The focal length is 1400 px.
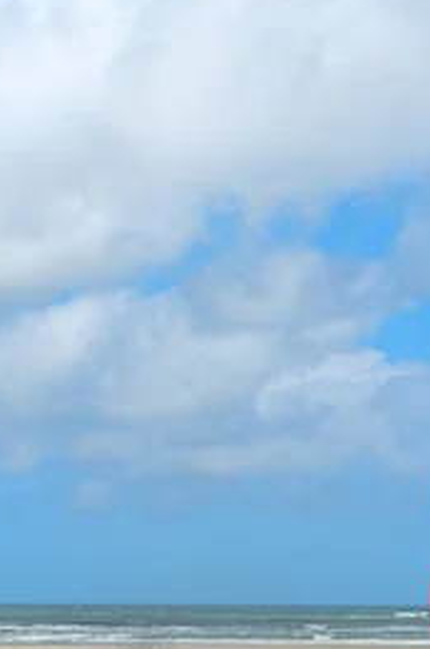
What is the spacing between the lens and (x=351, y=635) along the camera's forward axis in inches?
2363

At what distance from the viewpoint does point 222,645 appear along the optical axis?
159ft

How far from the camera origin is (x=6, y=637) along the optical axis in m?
54.4

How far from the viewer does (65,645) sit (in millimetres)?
47071
